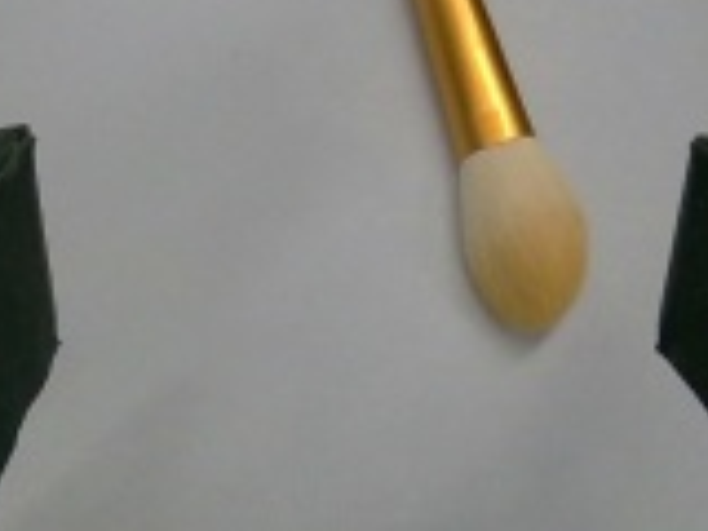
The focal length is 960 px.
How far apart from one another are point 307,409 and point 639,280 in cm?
7.8

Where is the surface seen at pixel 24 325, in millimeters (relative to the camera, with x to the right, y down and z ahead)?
(-35, 6, 99)

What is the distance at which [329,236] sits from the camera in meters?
0.194

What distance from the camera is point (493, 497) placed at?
0.188 m

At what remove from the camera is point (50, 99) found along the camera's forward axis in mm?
187

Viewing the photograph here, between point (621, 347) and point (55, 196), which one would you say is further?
point (621, 347)

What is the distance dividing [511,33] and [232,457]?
4.39 inches

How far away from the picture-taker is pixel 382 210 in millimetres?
198

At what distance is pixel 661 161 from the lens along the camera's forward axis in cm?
21.8

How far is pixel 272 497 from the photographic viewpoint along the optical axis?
17.8 cm

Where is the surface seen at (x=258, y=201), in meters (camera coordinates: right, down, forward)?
(-0.019, -0.013, 0.192)

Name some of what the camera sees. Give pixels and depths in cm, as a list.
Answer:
- brush (488, 134): 19.7 cm

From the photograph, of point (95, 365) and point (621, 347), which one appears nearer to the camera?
point (95, 365)

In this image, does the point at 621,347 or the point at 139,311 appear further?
the point at 621,347

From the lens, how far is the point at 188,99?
19.4cm

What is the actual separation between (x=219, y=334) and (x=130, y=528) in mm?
39

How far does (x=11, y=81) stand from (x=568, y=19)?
12.2 cm

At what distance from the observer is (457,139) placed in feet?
0.658
